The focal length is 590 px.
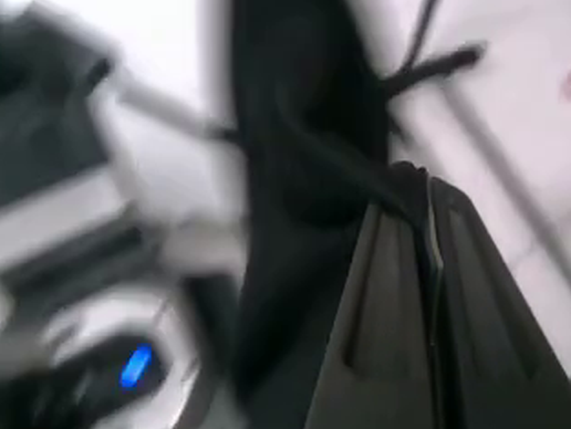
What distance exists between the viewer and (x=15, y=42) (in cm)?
60.8

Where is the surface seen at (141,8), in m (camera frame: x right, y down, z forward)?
(-0.309, -0.452, 1.345)

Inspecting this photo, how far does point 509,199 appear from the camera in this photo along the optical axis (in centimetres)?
116.6

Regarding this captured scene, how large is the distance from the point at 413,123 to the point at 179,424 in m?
0.888

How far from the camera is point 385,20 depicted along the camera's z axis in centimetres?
134.8

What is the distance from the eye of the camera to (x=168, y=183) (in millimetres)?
1149

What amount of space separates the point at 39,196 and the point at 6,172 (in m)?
0.043

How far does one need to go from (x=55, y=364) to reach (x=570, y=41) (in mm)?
1329

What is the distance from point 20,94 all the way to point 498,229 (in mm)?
874

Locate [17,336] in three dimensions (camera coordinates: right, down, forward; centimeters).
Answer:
(-22.7, 10.5, 54.1)

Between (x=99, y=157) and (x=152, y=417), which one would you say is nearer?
(x=152, y=417)

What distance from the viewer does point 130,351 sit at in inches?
21.48

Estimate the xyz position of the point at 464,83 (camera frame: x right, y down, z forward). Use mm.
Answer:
(403, -296, 1290)

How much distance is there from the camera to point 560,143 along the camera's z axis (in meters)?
1.231

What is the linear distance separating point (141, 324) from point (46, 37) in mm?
314

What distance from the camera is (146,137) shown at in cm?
118.3

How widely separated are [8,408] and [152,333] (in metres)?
0.123

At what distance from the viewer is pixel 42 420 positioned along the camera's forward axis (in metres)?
0.504

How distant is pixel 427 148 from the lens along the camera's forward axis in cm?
121.1
